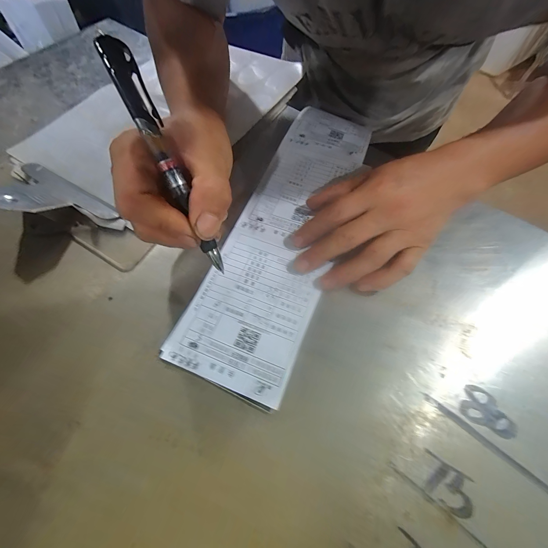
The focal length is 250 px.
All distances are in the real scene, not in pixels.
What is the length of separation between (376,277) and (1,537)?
0.965 ft

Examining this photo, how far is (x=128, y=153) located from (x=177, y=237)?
0.053 m

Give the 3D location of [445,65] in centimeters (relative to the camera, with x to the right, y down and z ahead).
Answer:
(26.3, -32.0, 38.4)

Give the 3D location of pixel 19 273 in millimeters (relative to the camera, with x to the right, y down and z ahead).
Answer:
(-230, -1, 226)

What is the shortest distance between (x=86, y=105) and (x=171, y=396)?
1.247 ft

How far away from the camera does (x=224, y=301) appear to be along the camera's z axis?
206mm

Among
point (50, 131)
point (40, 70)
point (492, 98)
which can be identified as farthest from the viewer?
point (492, 98)

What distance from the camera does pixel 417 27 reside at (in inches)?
9.25

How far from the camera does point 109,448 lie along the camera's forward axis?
165mm

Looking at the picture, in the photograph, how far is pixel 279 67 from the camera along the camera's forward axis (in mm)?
355

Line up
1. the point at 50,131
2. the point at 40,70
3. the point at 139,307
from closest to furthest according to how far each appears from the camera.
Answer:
the point at 139,307 → the point at 50,131 → the point at 40,70

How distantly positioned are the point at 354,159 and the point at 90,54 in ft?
1.452

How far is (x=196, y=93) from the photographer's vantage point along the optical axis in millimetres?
208

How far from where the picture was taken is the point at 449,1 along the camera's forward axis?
208mm

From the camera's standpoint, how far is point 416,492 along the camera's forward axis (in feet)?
0.494

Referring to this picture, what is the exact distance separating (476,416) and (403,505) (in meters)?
0.074

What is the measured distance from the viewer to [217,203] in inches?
6.04

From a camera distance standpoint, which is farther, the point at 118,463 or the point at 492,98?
the point at 492,98

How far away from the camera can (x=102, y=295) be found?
214 mm

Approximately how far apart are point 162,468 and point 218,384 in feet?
0.196

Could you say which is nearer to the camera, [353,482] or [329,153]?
[353,482]

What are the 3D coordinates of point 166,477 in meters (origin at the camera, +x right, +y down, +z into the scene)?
(-0.069, 0.131, 0.161)

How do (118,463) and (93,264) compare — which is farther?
(93,264)
